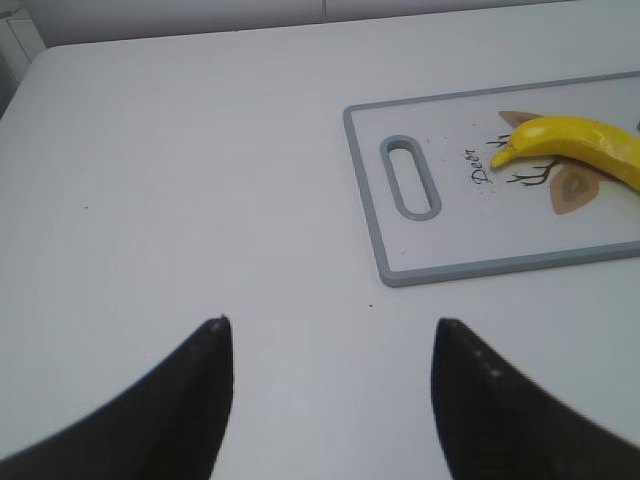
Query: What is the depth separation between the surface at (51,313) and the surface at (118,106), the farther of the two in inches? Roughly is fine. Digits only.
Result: 7
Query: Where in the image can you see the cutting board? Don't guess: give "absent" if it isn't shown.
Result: (365,180)
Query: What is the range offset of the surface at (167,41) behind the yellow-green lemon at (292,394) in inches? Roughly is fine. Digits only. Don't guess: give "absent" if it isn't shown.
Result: absent
